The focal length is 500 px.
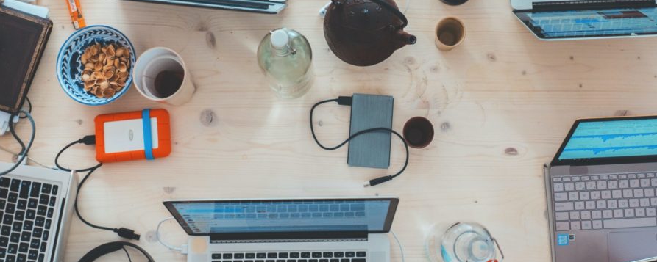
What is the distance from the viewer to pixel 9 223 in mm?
960

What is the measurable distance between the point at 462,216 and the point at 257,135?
45 centimetres

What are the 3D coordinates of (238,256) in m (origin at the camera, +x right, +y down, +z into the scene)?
(-0.17, 0.24, 0.97)

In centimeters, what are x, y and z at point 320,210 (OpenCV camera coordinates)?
(-1, 14, 87)

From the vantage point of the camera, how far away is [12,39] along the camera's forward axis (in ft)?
3.41

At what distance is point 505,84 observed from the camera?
1040 millimetres

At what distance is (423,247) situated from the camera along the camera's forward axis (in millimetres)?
1005

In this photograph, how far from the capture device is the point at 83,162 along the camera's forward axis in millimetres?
1053

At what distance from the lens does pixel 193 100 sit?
1.06 m

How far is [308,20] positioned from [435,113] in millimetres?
333

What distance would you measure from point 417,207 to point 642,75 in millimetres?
564

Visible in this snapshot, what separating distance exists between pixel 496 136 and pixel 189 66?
0.66m

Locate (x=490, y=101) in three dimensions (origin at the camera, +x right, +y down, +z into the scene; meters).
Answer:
(0.34, -0.06, 1.04)

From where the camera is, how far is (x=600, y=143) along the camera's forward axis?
930 millimetres

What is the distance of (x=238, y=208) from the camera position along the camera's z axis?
2.82 feet

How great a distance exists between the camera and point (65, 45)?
3.22 ft

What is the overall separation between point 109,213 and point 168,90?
276 millimetres

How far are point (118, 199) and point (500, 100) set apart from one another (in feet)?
2.67
